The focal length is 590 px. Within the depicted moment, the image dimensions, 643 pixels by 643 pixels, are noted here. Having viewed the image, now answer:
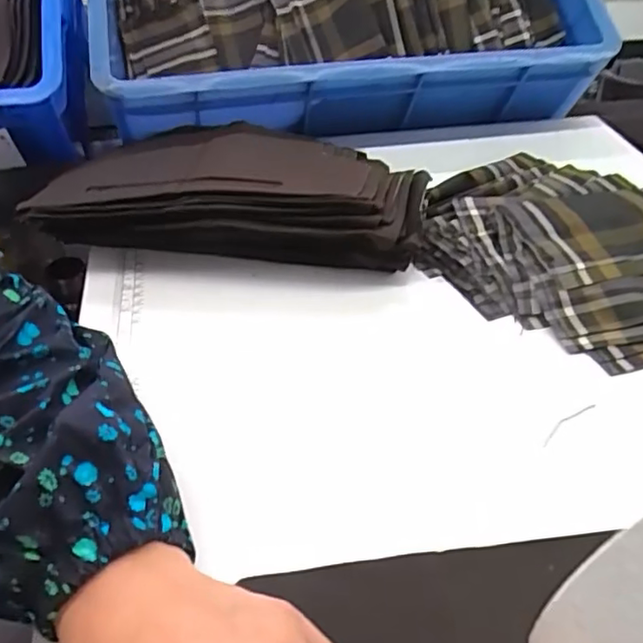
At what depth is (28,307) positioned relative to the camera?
30.9 cm

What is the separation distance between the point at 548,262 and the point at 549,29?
1.159ft

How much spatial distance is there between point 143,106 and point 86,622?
475 mm

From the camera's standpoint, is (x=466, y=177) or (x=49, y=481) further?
(x=466, y=177)

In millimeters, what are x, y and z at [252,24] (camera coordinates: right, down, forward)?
(-77, -329, 655)

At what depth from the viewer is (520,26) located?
64.6 centimetres

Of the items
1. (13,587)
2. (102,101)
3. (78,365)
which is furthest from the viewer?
(102,101)

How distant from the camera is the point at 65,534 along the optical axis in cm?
22.8

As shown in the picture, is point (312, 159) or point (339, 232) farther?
point (312, 159)

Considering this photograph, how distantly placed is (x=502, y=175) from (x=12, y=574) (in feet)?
1.62

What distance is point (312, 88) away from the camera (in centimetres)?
58.9

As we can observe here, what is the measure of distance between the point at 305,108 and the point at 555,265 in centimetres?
31.3

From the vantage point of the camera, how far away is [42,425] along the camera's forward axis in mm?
268

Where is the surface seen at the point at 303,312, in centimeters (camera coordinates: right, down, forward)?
(-1.5, -0.7, 46.2)

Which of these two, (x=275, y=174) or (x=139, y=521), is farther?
(x=275, y=174)

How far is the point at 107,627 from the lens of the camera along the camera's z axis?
0.21 meters

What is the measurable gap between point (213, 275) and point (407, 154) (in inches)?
10.75

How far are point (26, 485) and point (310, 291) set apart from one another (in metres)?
0.28

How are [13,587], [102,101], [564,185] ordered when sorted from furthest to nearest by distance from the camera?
[102,101], [564,185], [13,587]

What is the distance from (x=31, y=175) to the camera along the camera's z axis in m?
0.58

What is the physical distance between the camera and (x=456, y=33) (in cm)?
68.0

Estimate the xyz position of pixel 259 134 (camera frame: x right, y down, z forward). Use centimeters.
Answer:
(-5.9, -17.5, 55.1)

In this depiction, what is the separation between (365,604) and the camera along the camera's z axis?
0.29m
